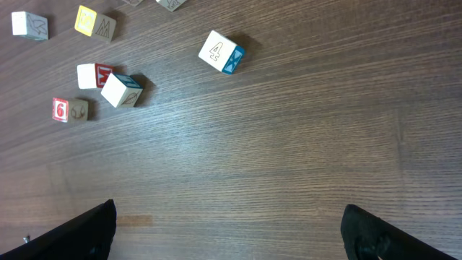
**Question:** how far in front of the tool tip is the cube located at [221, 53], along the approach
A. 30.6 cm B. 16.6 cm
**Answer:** B. 16.6 cm

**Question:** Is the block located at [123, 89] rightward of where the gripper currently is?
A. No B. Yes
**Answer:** A. No

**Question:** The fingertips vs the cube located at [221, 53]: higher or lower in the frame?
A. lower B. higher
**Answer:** A. lower

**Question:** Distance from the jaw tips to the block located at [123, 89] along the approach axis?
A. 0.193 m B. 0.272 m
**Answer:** A. 0.193 m

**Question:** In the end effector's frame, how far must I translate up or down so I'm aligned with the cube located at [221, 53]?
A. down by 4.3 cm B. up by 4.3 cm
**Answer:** B. up by 4.3 cm

